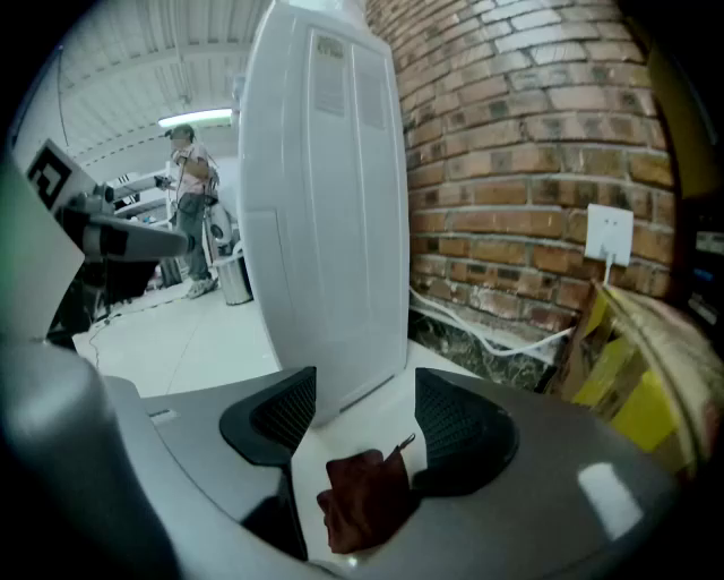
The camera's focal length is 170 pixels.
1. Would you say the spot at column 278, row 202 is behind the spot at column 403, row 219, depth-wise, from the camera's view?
No.
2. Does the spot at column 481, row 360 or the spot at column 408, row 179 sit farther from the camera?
The spot at column 408, row 179.
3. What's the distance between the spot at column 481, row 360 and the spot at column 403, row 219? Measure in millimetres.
About 383 mm.
